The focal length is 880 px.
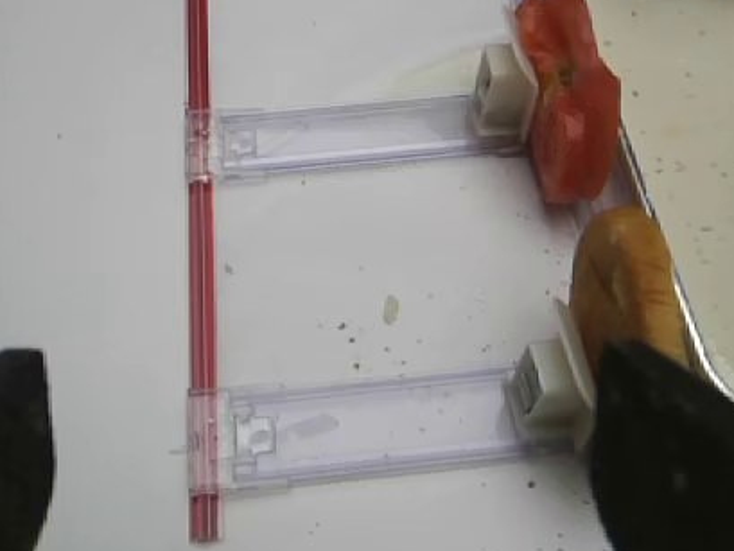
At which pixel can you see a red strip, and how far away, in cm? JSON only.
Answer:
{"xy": [203, 271], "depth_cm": 36.9}

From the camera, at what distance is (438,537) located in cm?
32.3

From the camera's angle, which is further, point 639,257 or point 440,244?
point 440,244

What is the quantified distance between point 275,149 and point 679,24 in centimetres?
21.1

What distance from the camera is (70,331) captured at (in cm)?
35.6

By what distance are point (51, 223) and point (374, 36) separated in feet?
0.59

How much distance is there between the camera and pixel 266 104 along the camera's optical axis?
0.41 m

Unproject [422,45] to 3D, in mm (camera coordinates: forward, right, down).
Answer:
(431, 28, -114)

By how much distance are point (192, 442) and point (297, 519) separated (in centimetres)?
4.9

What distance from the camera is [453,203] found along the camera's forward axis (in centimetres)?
38.7

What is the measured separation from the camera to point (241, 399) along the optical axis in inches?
13.53

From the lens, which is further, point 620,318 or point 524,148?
point 524,148

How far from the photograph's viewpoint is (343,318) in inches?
14.21

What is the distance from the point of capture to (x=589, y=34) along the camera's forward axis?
1.150 feet

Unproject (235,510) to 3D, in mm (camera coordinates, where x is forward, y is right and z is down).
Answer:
(325, -48, 85)

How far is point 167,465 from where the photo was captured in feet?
1.09

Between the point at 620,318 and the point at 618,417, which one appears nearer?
the point at 618,417

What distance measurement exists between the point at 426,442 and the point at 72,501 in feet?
0.43
